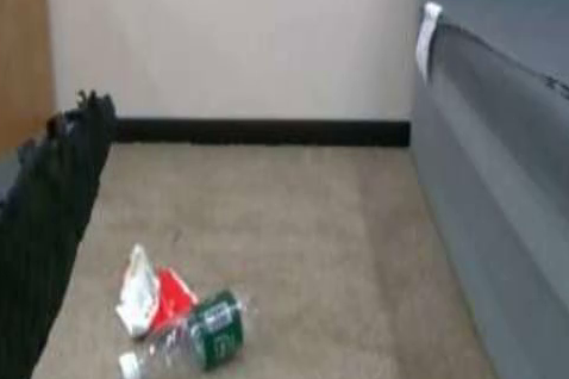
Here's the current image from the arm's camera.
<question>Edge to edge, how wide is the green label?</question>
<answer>I'd say 6.2cm.</answer>
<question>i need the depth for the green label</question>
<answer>Maybe 72.1cm.</answer>
